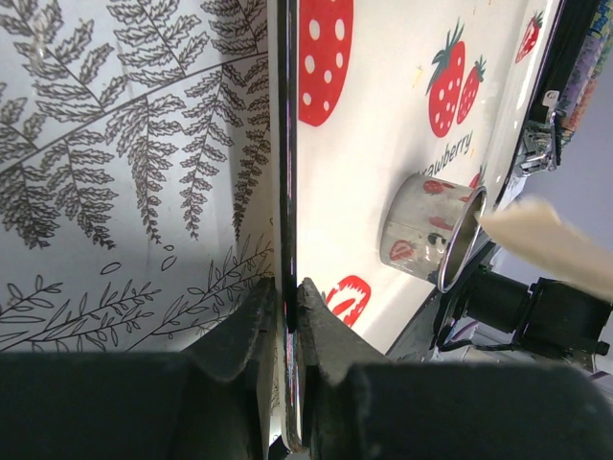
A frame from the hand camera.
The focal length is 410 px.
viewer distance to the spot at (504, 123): 14.7 in
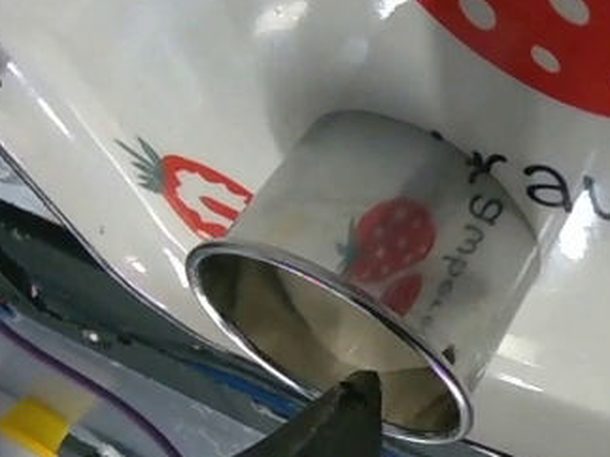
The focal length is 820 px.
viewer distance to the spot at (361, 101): 6.0 in
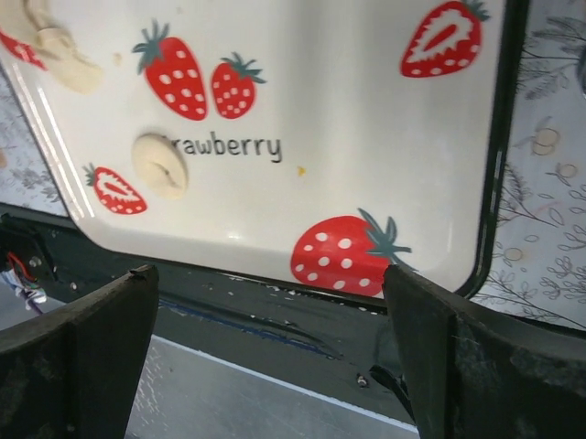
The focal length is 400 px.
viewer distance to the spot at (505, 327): 3.4 in
